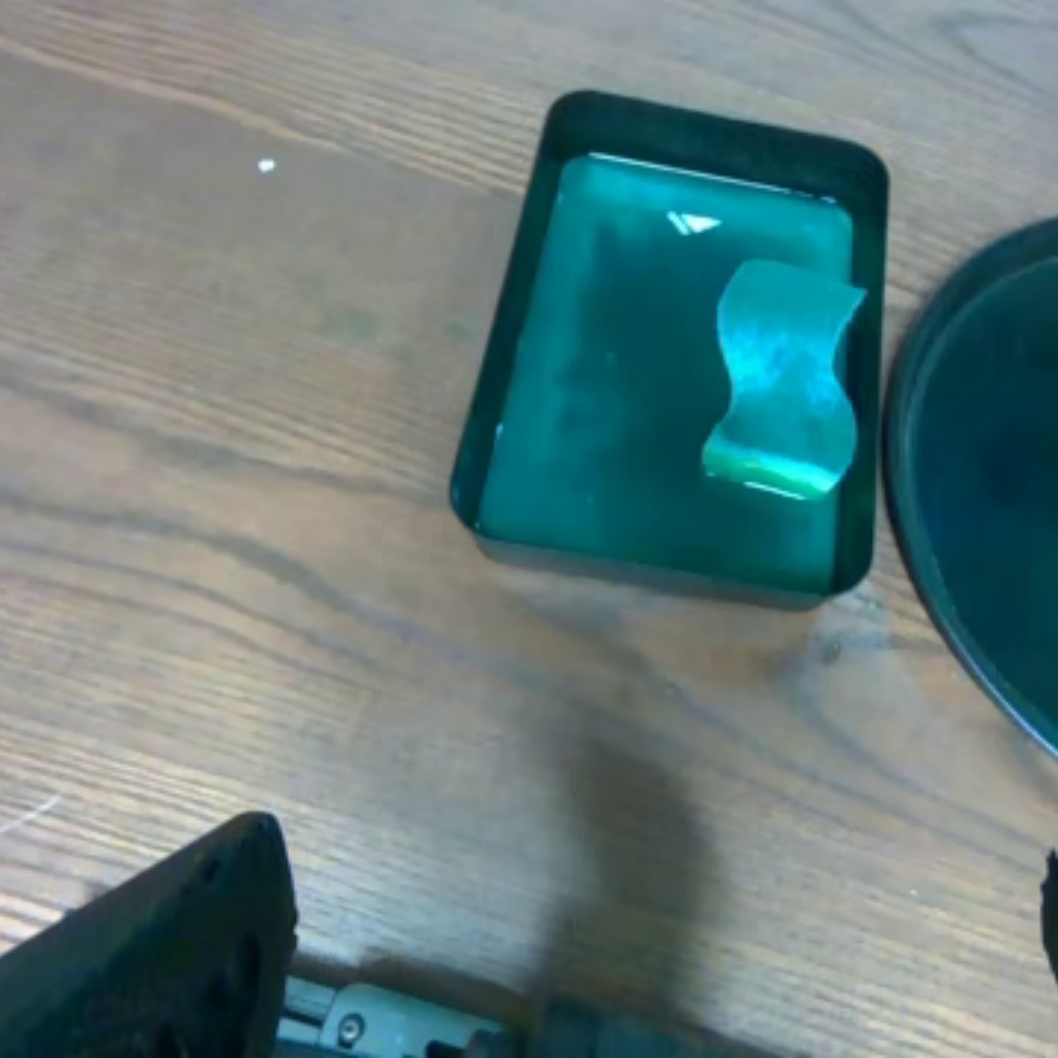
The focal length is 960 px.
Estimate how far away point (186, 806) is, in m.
0.384
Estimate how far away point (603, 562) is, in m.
0.430
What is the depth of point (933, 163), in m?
0.578
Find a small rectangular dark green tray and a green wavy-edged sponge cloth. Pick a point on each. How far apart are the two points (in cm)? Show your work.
Small rectangular dark green tray: at (609, 127), depth ≈ 52.8 cm
Green wavy-edged sponge cloth: at (777, 445), depth ≈ 44.7 cm
Offset across the image ≈ 20.2 cm
Depth offset = 52.8 - 44.7 = 8.1 cm
Distance = √(offset across the image² + depth offset²) = √(20.2² + 8.1²) = 21.8 cm
